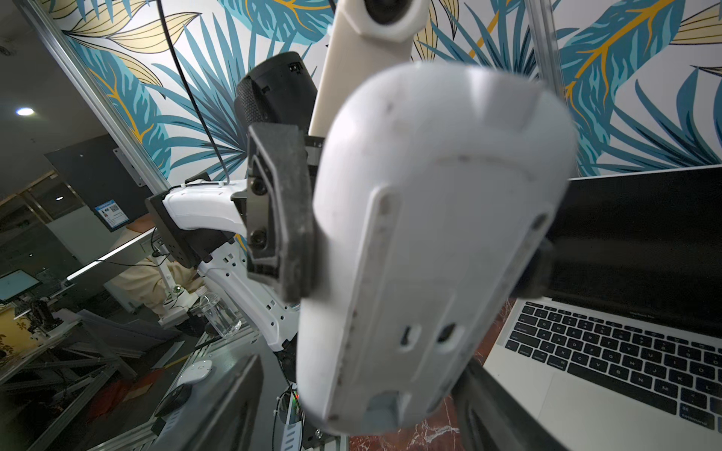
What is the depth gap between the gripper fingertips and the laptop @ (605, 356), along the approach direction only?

0.171 metres

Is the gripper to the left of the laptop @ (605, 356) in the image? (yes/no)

Yes

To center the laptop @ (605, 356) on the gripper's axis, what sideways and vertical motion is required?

Right by 0.337 metres and down by 0.216 metres

